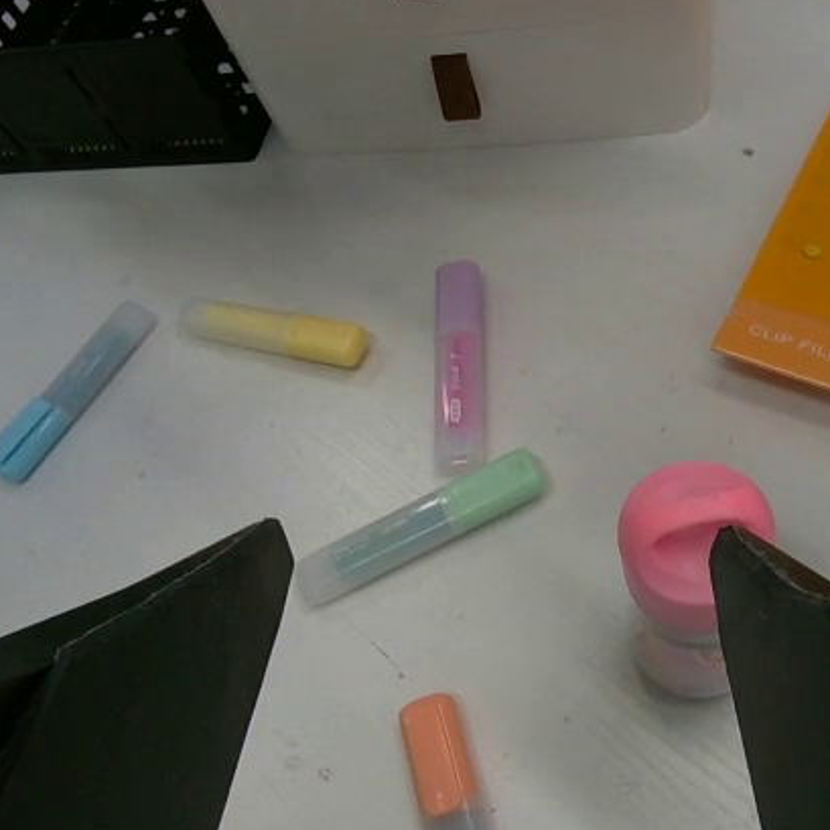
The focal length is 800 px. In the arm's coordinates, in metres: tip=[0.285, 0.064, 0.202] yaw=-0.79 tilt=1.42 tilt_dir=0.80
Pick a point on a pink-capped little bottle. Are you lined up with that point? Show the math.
Pink-capped little bottle: at (690, 567)
Spot straight below the gripper: (594, 740)
Offset right in the picture: about 0.037 m
Offset up in the picture: about 0.018 m
Picture right, in the arm's axes = (cos(yaw), sin(yaw)) = (cos(-0.79), sin(-0.79)) = (0.704, -0.710)
Picture up, in the arm's axes = (-sin(yaw), cos(yaw)) = (0.710, 0.704)
Move = offset right * picture right + offset up * picture up = 0.037 * (0.704, -0.710) + 0.018 * (0.710, 0.704) = (0.039, -0.014) m
Target = tip + move = (0.285, 0.064) + (0.039, -0.014) = (0.324, 0.050) m
Length of the move = sqrt(0.039^2 + (-0.014)^2) = 0.041 m
Lined up (within 0.02 m)? 0.041 >= 0.02, so no
